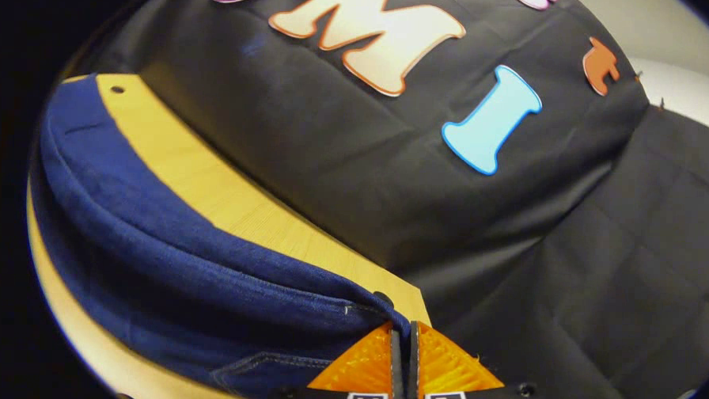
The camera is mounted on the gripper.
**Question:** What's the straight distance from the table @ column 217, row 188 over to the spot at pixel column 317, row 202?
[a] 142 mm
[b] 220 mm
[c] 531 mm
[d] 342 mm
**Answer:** [b]

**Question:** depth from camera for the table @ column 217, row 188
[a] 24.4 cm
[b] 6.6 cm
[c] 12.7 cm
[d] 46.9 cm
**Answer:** [d]

